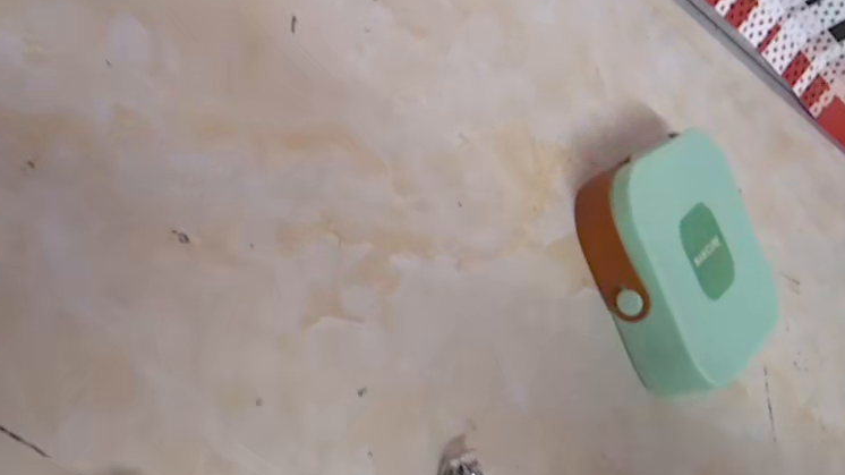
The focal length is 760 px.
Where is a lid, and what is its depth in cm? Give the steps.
Pixel: (676, 197)
Edge pixels: (651, 149), (749, 359)
Size in the image = √((749 - 651)² + (359 - 149)²) = 232 px
Physical size ≈ 10.3 cm
Depth = focal length · physical size / size in the image = 760 · 10.3 / 232 = 33.7 cm
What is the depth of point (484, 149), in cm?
32.0
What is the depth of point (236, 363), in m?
0.228
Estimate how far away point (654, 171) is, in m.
0.345
